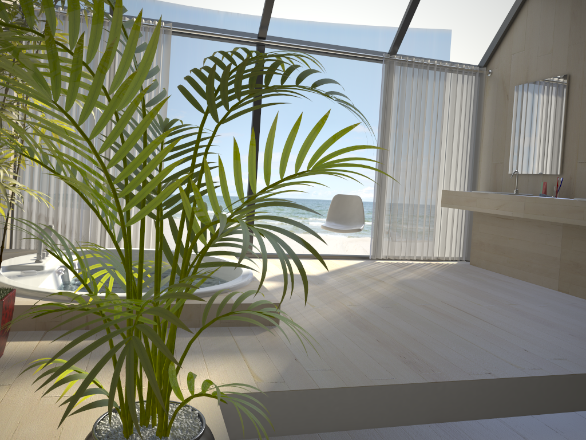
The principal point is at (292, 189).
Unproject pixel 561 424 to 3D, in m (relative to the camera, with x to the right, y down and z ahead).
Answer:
(1.15, 1.00, 2.16)

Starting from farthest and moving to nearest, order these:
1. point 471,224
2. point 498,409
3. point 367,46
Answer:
point 367,46 > point 471,224 > point 498,409

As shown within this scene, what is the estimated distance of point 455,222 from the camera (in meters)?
5.41

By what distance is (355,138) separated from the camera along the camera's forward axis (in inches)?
608

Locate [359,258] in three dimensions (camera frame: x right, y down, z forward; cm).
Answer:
(69, 71, 522)

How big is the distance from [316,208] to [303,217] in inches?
20.2

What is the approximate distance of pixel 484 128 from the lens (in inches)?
216

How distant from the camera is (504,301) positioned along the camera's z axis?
372cm

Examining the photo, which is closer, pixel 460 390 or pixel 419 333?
pixel 460 390

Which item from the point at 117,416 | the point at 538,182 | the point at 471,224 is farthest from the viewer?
the point at 471,224

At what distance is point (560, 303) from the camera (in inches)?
147

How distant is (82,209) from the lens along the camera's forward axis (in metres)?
4.40

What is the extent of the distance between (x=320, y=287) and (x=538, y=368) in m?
1.71

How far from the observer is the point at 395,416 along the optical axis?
6.71ft

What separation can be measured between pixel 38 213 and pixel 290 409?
128 inches

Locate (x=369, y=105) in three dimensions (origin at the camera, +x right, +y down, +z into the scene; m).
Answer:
(2.32, -2.55, 15.42)

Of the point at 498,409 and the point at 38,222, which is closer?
the point at 498,409

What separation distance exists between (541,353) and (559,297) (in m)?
1.63

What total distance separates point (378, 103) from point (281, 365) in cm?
1391

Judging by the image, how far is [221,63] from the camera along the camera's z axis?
1270mm

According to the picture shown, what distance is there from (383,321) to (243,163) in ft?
41.0

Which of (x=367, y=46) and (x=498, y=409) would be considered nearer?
(x=498, y=409)

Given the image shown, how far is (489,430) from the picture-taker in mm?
2065
